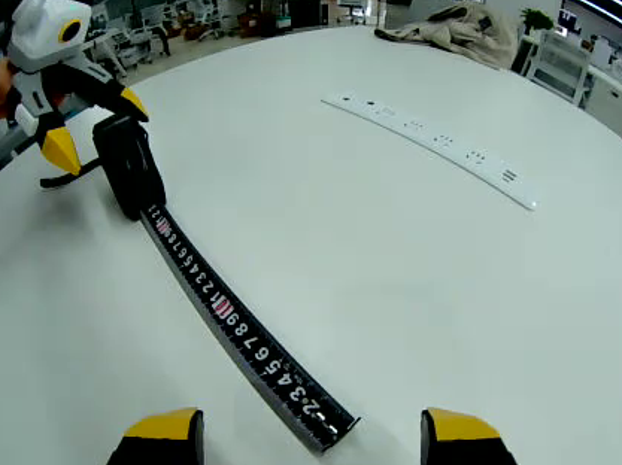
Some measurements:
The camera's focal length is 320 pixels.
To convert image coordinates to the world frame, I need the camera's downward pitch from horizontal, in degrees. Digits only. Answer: 47
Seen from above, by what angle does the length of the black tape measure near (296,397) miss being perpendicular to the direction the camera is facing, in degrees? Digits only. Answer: 48
